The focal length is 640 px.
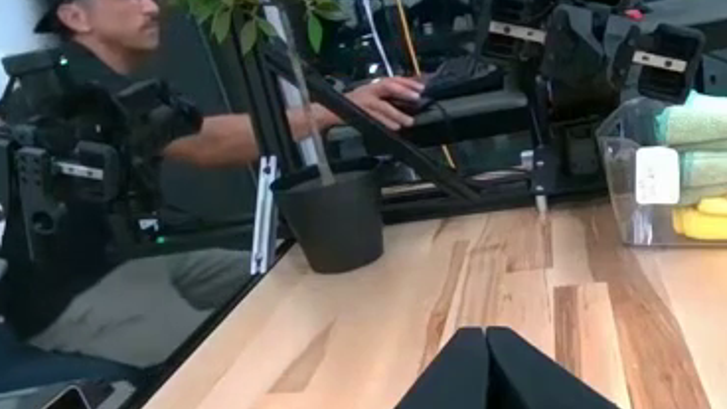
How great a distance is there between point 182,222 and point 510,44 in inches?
21.87

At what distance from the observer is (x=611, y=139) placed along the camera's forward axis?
553 millimetres

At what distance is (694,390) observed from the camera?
368mm

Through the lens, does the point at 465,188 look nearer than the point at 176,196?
Yes

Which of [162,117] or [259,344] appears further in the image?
[162,117]

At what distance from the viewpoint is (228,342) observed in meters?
0.594

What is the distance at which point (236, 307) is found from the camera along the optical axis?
0.672 metres

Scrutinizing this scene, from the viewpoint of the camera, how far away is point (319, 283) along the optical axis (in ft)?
2.247

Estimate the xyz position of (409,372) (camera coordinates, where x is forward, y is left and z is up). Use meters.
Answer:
(0.468, -0.035, -0.124)

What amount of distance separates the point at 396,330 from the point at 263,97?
33.7 centimetres

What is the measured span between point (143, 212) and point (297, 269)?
296 millimetres

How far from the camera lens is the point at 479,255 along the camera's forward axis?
0.655 m

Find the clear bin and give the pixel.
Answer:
[615,141]

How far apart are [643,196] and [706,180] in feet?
0.174

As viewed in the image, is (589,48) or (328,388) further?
(589,48)

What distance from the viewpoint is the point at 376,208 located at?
0.718 metres

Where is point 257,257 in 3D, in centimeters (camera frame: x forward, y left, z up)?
(76.1, 12.0, -6.3)

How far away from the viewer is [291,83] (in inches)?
28.06
